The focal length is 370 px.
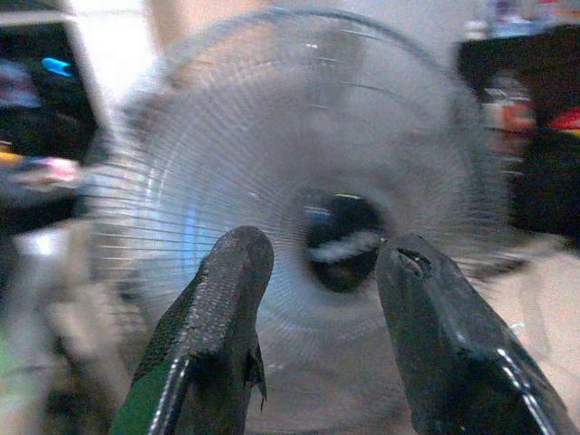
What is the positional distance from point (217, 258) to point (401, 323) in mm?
42

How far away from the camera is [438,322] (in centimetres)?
6.4

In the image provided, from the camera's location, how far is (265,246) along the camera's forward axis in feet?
0.31

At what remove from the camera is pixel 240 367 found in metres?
0.06

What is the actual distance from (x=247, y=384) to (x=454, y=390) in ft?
0.12

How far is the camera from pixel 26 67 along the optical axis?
0.86 m

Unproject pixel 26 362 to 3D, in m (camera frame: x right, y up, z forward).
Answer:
(-0.204, -0.112, 0.279)

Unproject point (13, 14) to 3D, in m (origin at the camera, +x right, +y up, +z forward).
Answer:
(-0.635, 0.460, 0.829)

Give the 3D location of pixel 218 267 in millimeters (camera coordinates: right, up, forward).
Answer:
(-15, -10, 73)

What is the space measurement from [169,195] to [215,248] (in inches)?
8.93

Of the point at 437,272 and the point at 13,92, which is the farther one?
the point at 13,92

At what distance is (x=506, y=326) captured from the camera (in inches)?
2.45

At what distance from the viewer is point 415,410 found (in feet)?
0.23

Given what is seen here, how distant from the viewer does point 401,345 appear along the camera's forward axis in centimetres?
7.9

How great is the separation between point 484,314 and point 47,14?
3.632 feet

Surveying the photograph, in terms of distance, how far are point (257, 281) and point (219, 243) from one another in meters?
0.01

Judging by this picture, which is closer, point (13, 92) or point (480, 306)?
point (480, 306)

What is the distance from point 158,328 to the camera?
0.06 meters

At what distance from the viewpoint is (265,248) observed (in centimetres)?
9.4

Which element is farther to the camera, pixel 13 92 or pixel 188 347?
pixel 13 92
